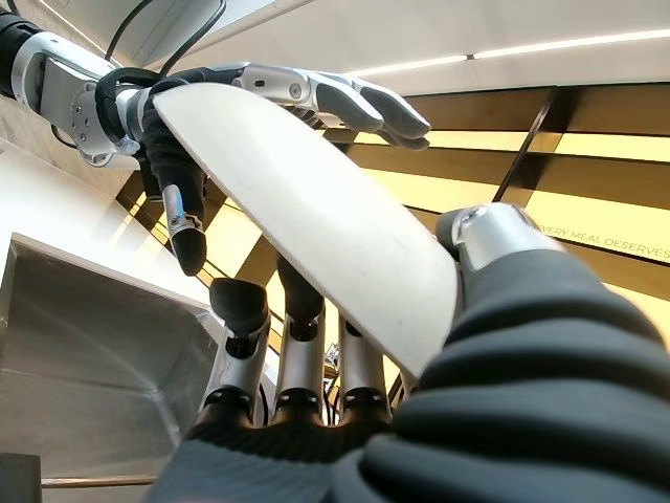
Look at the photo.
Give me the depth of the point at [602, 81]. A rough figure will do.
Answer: 49 centimeters.
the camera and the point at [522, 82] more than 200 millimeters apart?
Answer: Yep.
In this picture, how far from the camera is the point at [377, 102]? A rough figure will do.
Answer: 16 centimeters.
